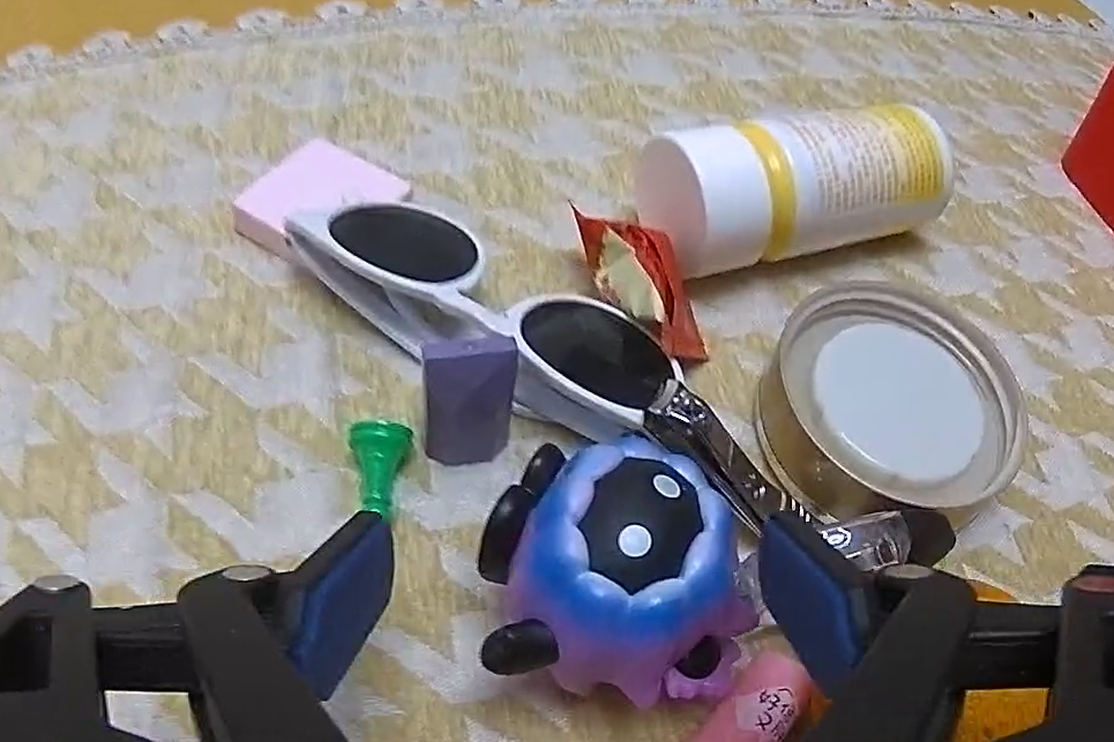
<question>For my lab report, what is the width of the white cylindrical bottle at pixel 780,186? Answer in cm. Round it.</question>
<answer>About 4 cm</answer>
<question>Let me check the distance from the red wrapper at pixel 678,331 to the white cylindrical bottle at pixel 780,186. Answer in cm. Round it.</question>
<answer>About 5 cm</answer>
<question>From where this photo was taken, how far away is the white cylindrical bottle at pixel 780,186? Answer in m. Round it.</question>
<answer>About 0.25 m</answer>
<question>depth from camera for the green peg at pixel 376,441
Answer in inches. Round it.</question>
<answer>About 8 in</answer>
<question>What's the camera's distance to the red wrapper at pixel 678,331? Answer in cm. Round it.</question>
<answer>About 23 cm</answer>
